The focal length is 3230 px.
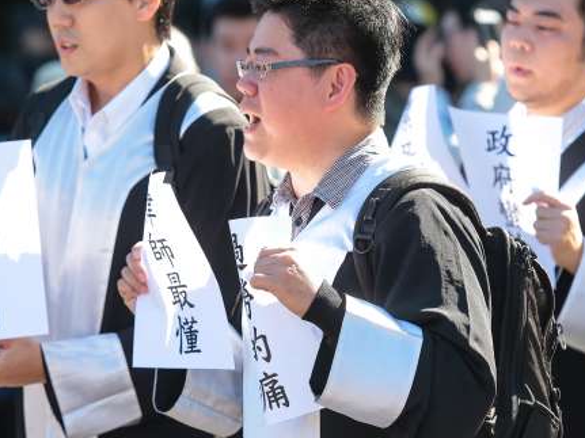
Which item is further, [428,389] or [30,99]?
[30,99]

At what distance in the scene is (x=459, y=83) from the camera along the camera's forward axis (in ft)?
41.9

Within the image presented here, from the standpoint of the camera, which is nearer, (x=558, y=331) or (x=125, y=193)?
(x=558, y=331)

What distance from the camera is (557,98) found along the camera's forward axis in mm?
8548

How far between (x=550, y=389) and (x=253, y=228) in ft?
2.10

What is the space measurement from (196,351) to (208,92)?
1.27 m

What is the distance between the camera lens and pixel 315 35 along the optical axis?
20.0 ft

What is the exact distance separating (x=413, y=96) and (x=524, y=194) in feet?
4.09

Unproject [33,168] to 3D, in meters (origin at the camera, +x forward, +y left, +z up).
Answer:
(7.61, 0.61, 0.12)

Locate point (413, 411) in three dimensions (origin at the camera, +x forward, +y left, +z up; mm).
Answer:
(5468, -205, -327)

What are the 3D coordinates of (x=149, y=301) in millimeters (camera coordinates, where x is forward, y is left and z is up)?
(6722, 297, -172)

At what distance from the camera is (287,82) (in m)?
6.04

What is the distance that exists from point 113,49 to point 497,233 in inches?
75.5

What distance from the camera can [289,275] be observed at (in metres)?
5.47

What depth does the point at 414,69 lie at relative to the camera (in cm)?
1348

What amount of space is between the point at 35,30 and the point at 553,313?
11995 mm

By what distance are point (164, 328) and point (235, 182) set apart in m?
0.85

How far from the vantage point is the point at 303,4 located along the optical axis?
6.11 meters

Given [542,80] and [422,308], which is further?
[542,80]

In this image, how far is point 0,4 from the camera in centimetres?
3399

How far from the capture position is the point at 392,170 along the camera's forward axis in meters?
5.94
